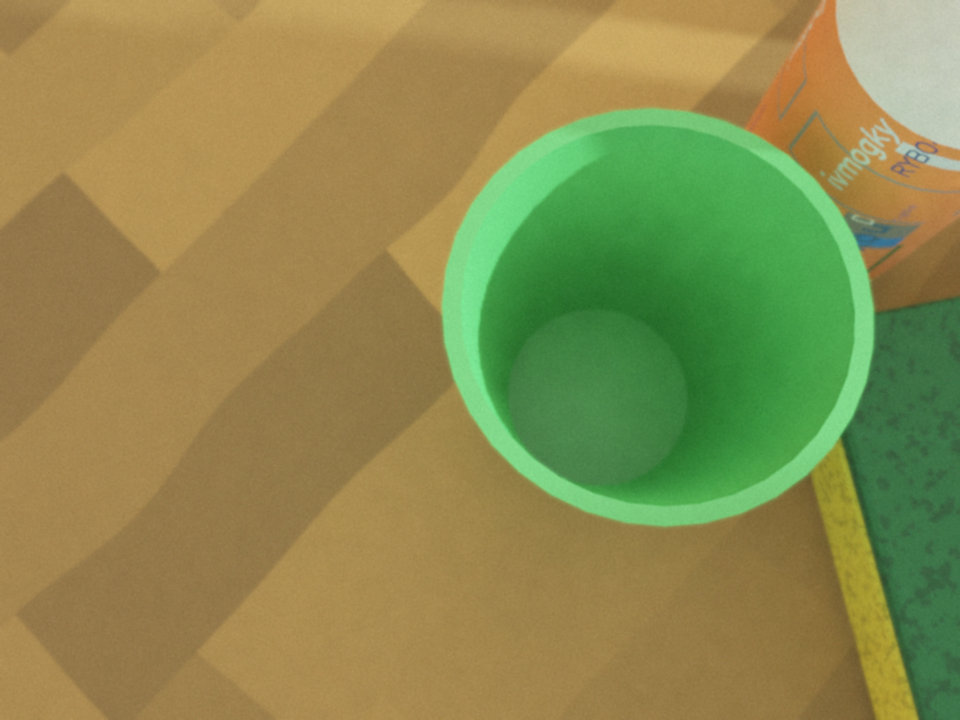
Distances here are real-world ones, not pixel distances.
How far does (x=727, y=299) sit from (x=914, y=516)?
0.193 feet

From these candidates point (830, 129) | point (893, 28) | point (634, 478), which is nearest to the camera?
point (893, 28)

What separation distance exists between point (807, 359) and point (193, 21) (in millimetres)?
181

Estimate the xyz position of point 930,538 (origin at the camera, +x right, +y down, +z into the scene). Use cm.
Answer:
(9.2, 3.6, 20.5)

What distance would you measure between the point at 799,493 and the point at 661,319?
0.053 metres

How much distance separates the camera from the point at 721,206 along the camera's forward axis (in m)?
0.184

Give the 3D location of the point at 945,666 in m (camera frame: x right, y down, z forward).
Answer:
(0.093, 0.061, 0.199)

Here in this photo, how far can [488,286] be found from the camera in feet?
0.605

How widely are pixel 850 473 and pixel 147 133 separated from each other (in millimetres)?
187

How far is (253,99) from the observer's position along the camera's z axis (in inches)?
10.12

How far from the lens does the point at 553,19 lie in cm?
26.3

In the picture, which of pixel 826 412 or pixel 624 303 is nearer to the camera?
pixel 826 412

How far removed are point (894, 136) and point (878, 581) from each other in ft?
0.315

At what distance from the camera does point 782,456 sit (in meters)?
0.161

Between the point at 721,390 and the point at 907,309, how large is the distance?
43 mm

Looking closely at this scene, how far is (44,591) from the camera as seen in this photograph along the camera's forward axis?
230mm

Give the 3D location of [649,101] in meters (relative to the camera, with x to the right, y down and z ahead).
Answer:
(0.044, -0.066, 0.258)

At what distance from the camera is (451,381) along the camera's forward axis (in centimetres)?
24.2

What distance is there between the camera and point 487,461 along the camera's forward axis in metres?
0.238

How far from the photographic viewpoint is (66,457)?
0.777 ft

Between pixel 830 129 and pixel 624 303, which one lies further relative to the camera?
pixel 624 303

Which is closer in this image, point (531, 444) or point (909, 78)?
point (909, 78)

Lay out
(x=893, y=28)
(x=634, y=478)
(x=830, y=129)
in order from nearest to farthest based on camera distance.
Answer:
1. (x=893, y=28)
2. (x=830, y=129)
3. (x=634, y=478)
